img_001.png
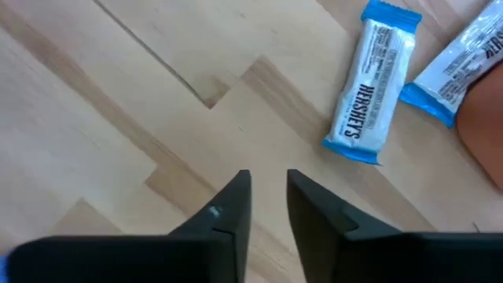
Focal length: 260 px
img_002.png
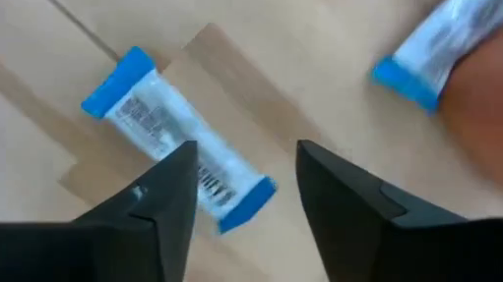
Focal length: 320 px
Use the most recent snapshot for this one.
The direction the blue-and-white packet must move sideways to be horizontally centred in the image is right.
